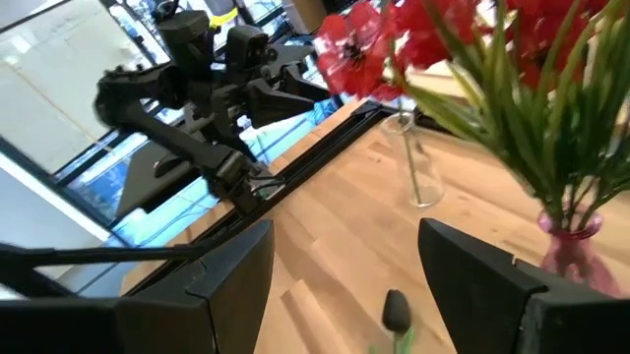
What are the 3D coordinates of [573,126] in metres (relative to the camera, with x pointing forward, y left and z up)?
(0.172, -0.137, 0.028)

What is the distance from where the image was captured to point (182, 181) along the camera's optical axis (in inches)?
37.72

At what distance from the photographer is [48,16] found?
2.167 m

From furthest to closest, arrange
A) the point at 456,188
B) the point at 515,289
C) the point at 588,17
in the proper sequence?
the point at 456,188, the point at 588,17, the point at 515,289

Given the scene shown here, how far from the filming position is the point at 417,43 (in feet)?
0.524

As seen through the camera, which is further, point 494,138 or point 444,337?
point 444,337

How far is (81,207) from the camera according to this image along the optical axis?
260.6 cm

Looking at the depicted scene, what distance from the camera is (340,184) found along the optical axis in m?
0.638

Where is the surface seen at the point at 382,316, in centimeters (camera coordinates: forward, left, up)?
(36.7, -7.1, -16.0)

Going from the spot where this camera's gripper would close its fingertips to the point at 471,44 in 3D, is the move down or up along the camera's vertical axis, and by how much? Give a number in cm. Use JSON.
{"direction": "up", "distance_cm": 8.3}

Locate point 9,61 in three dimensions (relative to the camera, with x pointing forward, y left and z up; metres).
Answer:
(2.118, 2.079, 0.775)

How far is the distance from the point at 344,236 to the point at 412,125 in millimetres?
211

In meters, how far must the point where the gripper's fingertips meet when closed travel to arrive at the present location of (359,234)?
0.413

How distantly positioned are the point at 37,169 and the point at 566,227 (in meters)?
3.124

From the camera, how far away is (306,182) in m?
0.699

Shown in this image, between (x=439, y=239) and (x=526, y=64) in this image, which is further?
(x=526, y=64)

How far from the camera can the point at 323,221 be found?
1.891 feet

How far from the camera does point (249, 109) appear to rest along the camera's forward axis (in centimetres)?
39.3

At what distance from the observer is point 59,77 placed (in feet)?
7.460

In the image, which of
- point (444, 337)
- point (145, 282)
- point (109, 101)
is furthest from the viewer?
point (145, 282)

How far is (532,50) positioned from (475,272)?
0.135 meters

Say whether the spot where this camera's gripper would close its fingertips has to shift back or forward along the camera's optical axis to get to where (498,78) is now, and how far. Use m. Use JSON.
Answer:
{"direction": "forward", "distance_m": 0.051}

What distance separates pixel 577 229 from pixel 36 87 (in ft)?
9.935

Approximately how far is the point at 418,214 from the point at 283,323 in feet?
0.830

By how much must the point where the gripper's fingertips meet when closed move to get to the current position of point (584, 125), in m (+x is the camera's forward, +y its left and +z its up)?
(0.060, -0.130, 0.046)

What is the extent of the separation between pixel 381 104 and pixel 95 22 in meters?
2.565

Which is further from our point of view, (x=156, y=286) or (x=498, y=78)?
(x=498, y=78)
